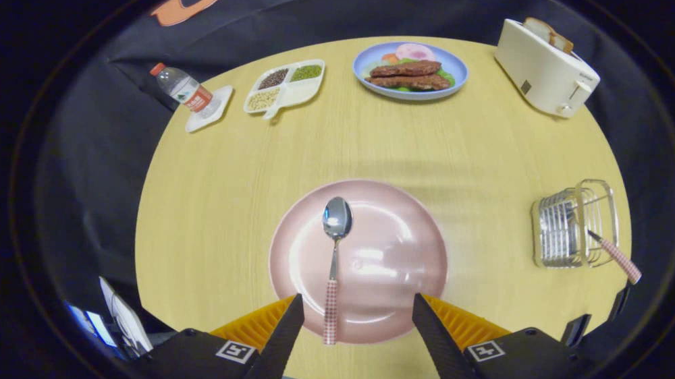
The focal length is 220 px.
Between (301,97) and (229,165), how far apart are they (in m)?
0.18

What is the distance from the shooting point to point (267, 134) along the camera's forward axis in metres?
0.35

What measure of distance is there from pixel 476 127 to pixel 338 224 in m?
0.26

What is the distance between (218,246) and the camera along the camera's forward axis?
0.30 meters

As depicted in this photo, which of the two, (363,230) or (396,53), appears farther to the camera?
(396,53)

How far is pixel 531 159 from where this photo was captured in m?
0.23

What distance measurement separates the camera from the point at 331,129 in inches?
12.72

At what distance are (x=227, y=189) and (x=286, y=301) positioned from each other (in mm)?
273

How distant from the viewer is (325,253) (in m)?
0.25

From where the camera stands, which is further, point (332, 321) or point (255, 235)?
point (255, 235)

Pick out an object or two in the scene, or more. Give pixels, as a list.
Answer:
- fork (614, 253)

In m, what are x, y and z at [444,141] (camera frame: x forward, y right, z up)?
(0.273, 0.147, 0.080)

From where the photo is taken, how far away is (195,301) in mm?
281

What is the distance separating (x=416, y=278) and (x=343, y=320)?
106 mm

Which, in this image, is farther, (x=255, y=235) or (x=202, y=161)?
(x=202, y=161)

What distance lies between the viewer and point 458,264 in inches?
8.35

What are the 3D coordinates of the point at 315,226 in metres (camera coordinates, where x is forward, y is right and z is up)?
(0.264, -0.028, -0.052)

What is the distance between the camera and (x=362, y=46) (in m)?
0.41
